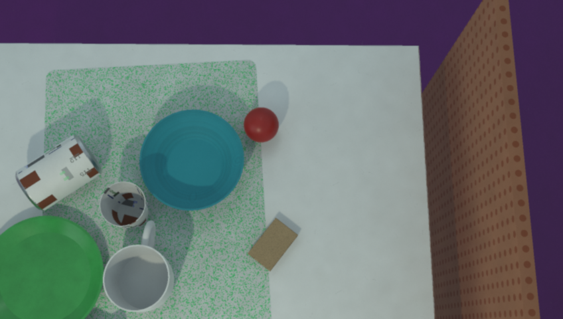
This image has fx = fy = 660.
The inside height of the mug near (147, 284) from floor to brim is 3.0 inches.
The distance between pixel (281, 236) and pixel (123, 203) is 10.1 inches.
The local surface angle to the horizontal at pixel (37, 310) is 0°.
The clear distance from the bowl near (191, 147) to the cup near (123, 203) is 0.4 inches.
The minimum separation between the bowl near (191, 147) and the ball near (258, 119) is 0.6 inches.
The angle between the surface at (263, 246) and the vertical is 90°.
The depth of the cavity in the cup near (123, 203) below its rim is 3.0 inches.
